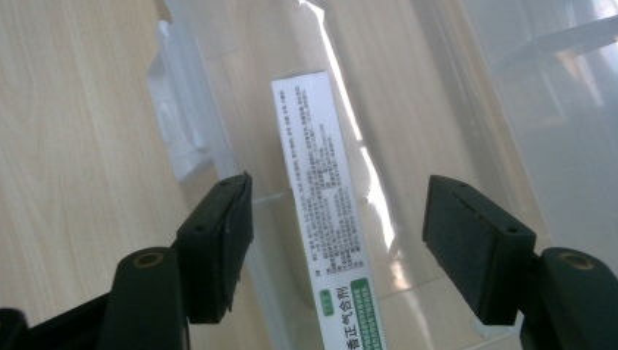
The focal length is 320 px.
- Is the gap between the camera and the spot at (499, 266) smaller than 0.055 m?
(1) No (2) Yes
- 1
- What's the z-distance of the spot at (489, 18) from the camera?
(1) 0.512 m (2) 0.361 m (3) 0.255 m (4) 0.726 m
- 3
- Q: distance between the spot at (604, 25) and the spot at (499, 266)?
(1) 0.194 m (2) 0.305 m
- 2
- Taking 0.5 m as the threshold, is the spot at (604, 25) beyond it from the camera?
(1) Yes (2) No
- 2
- What distance is there between the spot at (445, 311) and the spot at (582, 75)?
(1) 0.061 m (2) 0.115 m (3) 0.217 m (4) 0.032 m
- 3
